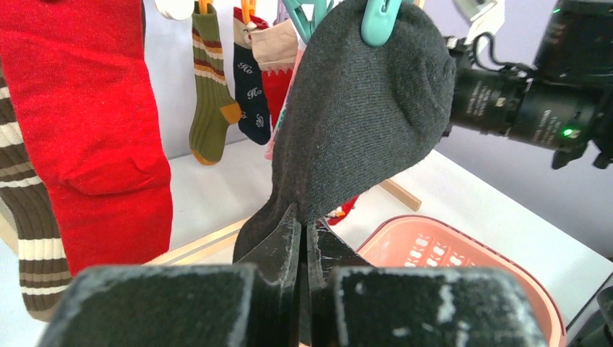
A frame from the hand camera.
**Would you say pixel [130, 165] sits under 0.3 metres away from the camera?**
Yes

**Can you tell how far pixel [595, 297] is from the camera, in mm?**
~516 millimetres

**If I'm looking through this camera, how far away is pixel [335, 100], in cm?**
~12.6 centimetres

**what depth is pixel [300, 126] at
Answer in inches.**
~5.3 inches

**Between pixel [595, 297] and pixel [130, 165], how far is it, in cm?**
~70.8 centimetres

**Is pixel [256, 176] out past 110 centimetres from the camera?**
No

